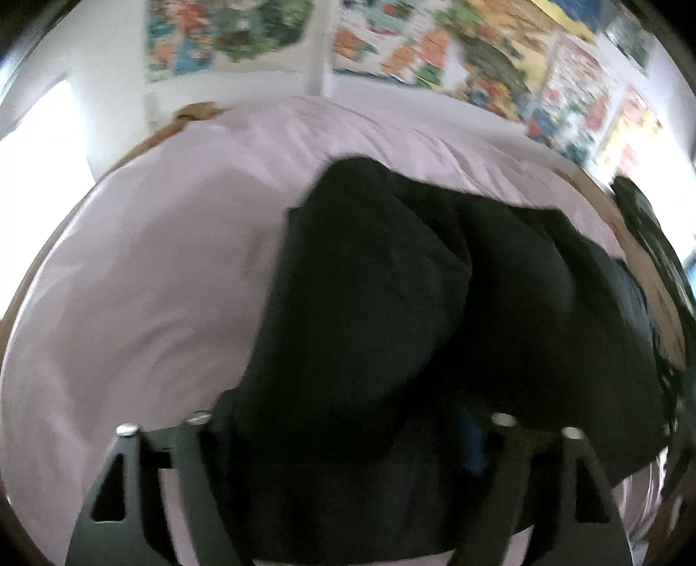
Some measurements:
- Which is further off, the surface at (146, 195) or the pale pink bed sheet at (152, 283)?
- the surface at (146, 195)
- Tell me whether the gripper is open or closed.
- Open
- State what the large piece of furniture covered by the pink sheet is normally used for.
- Sleeping or resting
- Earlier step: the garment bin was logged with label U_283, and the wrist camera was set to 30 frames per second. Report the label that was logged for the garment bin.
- The garment bin was logged with label U_283.
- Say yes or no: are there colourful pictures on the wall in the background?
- Yes
- Report the depth difference of the surface at (271, 200) with respect to the surface at (221, 381).
- 11.4 cm
